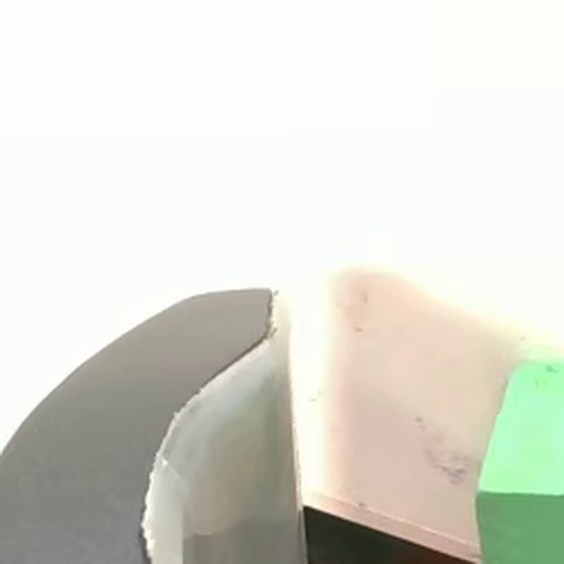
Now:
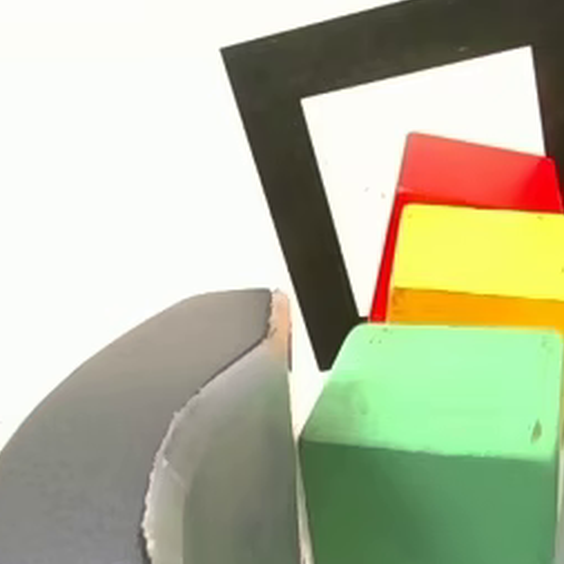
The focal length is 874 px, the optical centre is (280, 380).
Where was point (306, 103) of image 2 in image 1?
out of view
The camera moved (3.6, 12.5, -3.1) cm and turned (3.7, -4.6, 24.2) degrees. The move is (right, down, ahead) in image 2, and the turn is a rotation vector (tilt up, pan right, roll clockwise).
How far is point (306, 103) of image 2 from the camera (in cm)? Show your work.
Same point in image 1: out of view, so can't triangulate
Estimated depth ~ 23.9 cm
